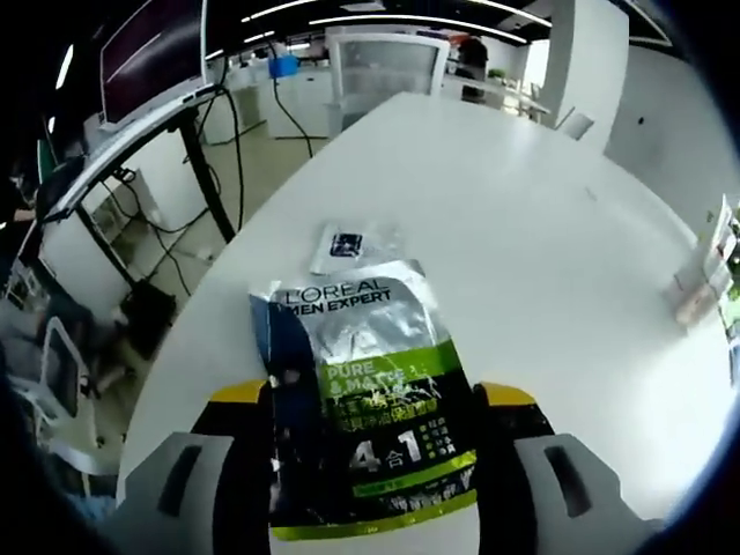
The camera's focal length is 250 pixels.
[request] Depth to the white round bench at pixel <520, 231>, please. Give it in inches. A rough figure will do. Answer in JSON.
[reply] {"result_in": 8}
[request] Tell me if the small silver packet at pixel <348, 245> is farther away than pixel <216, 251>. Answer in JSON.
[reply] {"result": false}
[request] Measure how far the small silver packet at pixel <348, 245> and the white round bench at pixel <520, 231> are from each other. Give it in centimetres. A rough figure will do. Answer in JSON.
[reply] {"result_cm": 16}
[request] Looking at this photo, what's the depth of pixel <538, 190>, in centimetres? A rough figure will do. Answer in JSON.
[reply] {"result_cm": 27}
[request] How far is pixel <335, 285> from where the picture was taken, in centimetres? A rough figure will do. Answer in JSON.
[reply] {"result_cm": 16}
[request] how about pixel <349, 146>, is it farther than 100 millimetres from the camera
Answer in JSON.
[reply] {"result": true}
